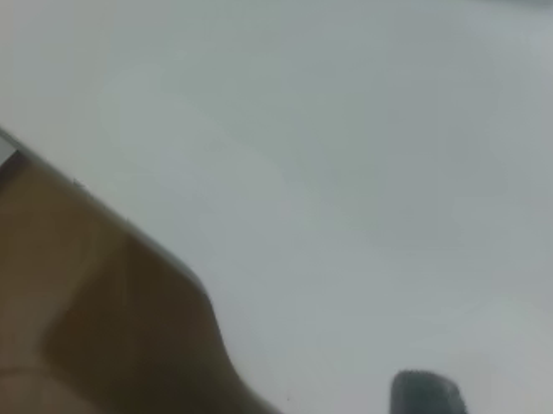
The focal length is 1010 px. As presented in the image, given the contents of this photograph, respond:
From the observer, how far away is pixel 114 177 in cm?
45.1

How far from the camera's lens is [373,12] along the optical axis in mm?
474

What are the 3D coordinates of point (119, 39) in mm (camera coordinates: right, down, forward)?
(-74, -80, 479)

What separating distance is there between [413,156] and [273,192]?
64 millimetres

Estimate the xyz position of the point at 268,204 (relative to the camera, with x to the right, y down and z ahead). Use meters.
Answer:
(-0.004, -0.001, 0.439)

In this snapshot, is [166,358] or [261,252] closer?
[261,252]

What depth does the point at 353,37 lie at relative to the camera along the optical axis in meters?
0.47

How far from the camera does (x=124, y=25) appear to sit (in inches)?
18.97

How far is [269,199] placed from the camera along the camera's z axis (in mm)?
441

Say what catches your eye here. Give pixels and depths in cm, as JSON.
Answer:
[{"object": "brown floor", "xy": [5, 311], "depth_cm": 129.6}]

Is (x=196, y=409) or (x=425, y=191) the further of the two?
(x=196, y=409)

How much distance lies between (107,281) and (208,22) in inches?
33.79

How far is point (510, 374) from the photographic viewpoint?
0.40 meters

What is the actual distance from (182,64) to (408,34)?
10.6 cm

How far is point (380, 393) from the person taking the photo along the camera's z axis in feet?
1.32

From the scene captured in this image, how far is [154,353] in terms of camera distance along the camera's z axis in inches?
49.52

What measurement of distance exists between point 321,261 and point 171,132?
3.63 inches
